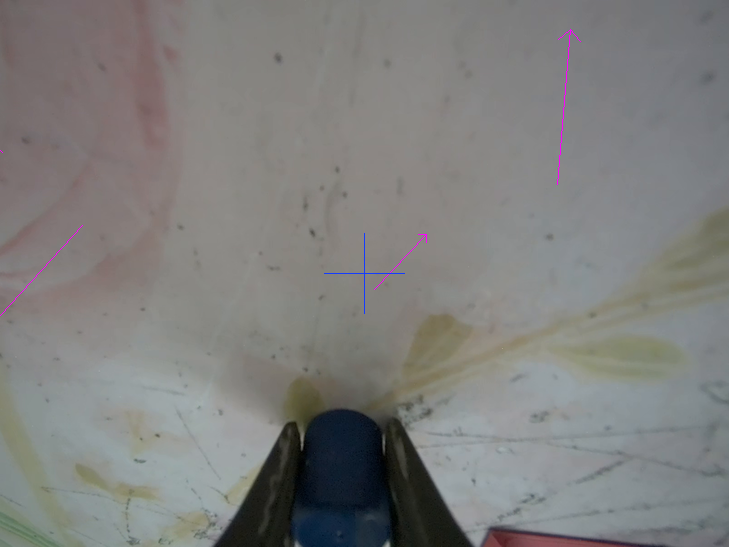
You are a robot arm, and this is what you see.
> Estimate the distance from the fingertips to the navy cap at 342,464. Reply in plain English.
Around 1.6 cm, I'd say.
